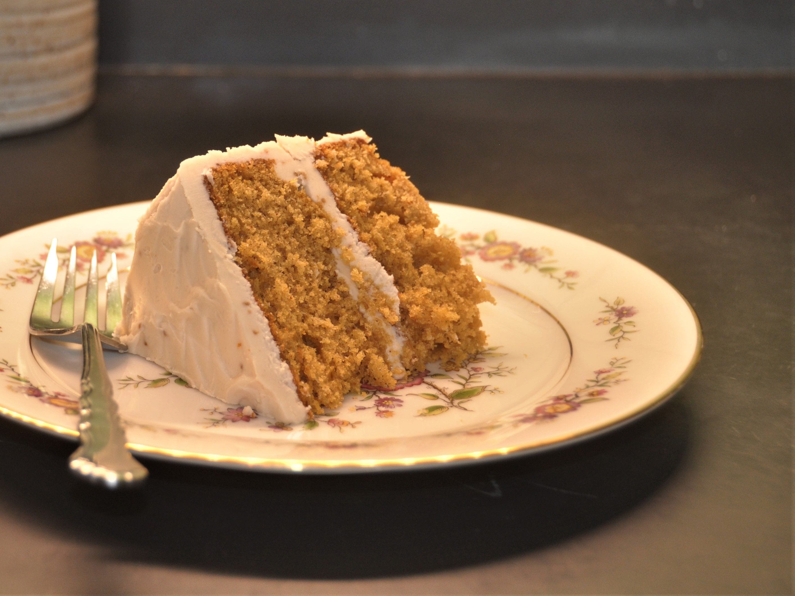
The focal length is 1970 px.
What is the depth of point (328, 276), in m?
0.57
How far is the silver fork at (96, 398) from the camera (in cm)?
52.7
